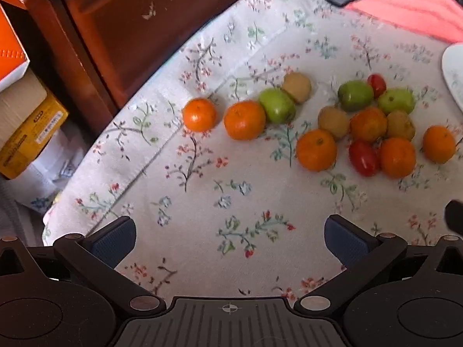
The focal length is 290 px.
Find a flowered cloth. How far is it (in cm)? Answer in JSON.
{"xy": [229, 217], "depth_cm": 21.2}
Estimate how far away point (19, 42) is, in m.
0.208
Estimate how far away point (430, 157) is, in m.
0.213
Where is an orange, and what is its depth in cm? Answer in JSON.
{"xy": [244, 118], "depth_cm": 23.1}
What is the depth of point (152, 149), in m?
0.250
